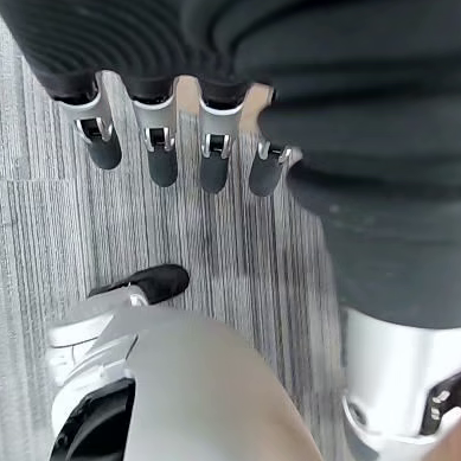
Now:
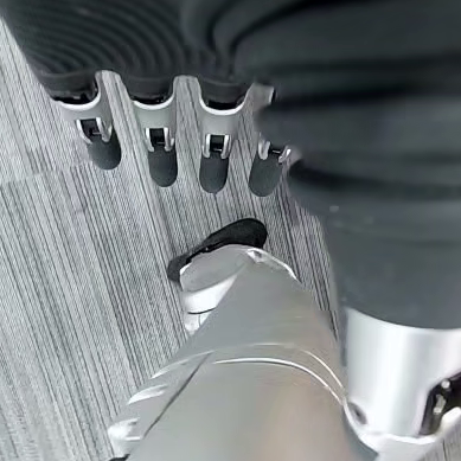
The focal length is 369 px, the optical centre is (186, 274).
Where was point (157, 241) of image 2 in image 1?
[82, 268]
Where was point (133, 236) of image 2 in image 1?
[59, 260]
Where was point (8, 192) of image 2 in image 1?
out of view
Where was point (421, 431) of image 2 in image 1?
on the gripper
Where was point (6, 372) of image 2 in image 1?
out of view
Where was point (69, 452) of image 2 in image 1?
out of view
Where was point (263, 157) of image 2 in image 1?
on the gripper
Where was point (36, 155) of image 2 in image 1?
out of view
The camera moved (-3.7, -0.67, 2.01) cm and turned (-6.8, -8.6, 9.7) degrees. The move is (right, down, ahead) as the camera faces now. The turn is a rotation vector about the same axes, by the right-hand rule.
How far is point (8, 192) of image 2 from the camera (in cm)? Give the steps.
Match in image 1: out of view, so can't triangulate
Estimated depth ~ 60.4 cm
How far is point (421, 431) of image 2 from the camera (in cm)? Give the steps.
Match in image 1: it moves with the camera, so can't triangulate
Estimated depth ~ 8.3 cm
